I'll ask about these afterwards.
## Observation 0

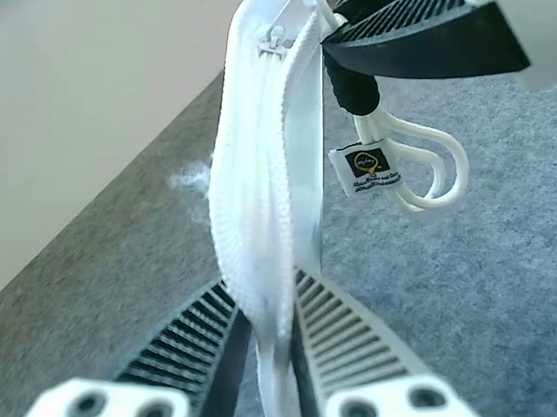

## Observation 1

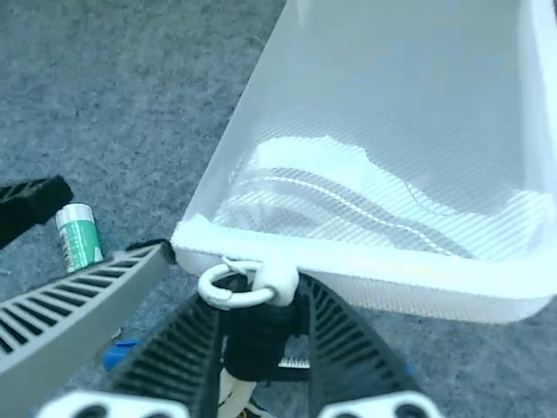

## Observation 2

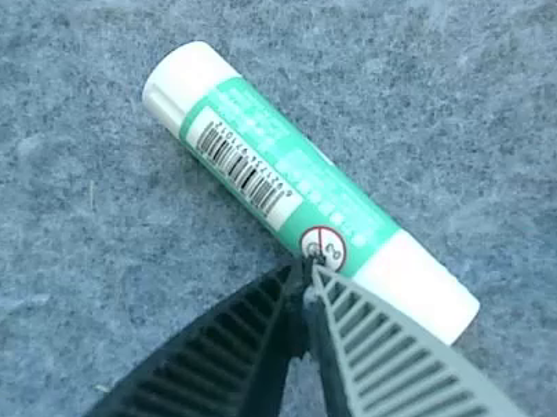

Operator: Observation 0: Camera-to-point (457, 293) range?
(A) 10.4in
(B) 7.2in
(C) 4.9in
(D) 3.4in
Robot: A
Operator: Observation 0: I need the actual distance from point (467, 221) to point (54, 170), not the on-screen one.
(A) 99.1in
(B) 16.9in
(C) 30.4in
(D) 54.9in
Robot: B
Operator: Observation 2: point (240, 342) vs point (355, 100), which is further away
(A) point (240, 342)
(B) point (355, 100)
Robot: B
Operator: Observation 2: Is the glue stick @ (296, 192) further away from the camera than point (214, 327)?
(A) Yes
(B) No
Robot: A
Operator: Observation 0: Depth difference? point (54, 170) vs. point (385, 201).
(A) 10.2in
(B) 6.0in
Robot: B
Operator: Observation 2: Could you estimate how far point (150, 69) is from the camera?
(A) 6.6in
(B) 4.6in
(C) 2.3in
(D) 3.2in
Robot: A
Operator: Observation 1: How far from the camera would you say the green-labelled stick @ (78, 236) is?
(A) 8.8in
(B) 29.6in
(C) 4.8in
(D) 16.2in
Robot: A
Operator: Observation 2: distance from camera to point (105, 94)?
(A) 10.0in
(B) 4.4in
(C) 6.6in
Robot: C
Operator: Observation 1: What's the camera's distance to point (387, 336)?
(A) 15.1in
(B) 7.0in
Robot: B
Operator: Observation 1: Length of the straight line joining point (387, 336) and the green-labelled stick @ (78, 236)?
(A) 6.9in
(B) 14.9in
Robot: A
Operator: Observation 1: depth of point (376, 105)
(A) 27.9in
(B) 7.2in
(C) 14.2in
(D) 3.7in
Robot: B
